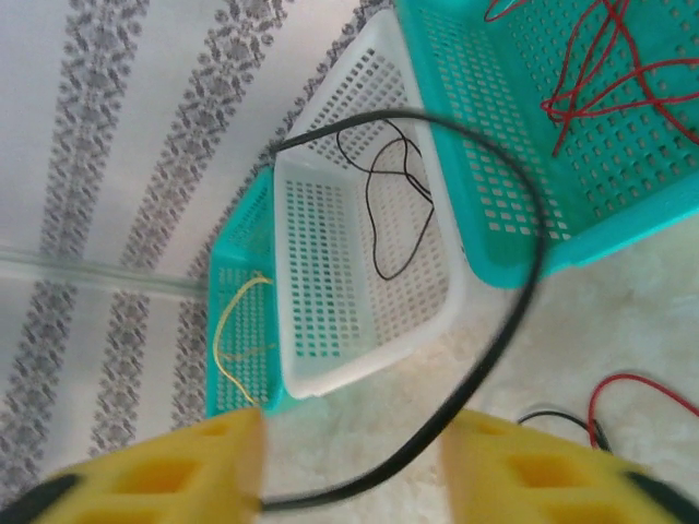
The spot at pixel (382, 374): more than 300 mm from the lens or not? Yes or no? Yes.
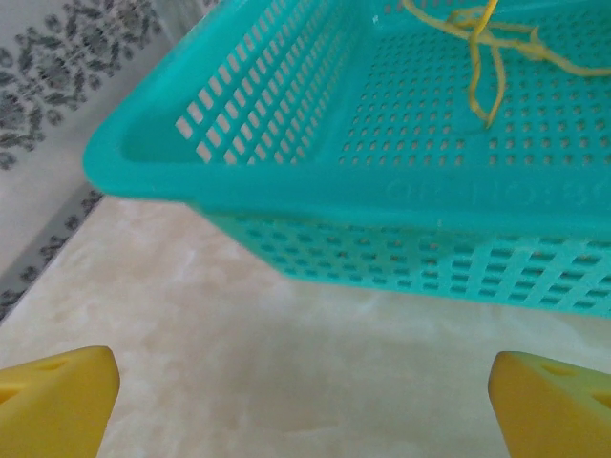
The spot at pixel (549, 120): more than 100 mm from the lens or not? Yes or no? Yes.
